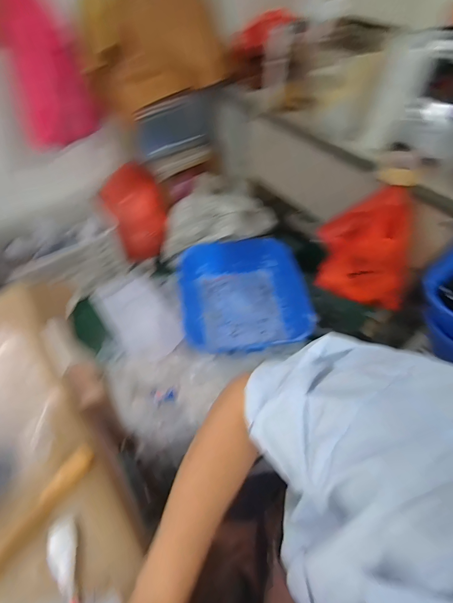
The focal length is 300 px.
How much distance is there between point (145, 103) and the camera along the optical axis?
109.5cm

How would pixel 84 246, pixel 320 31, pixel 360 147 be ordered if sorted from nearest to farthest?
pixel 360 147, pixel 320 31, pixel 84 246

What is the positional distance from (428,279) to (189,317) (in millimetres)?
866

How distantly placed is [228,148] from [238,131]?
98 millimetres

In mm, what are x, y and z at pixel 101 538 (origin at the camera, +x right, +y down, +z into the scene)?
(-151, 286, 362)

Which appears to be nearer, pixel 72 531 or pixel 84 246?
pixel 72 531

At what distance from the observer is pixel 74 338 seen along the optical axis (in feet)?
1.977

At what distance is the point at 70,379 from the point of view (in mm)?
496

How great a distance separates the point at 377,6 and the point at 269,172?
562 millimetres

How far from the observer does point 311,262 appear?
5.146ft

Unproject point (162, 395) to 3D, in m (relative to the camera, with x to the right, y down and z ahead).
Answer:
(-0.243, 0.358, 1.144)

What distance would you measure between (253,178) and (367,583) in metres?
1.357

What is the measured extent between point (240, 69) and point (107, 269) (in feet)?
3.173

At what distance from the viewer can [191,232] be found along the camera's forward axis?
4.643 feet

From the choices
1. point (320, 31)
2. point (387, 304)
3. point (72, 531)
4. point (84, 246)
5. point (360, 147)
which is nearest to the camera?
point (72, 531)

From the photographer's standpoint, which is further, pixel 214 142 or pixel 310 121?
pixel 214 142

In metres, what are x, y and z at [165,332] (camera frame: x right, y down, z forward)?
(-0.250, 0.126, 1.235)

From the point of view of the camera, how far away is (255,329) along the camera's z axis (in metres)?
1.292

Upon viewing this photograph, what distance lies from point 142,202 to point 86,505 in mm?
1269

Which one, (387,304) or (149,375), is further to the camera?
(149,375)

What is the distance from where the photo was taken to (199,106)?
112.4 cm

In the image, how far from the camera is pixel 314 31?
106.8cm

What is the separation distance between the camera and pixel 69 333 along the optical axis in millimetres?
595
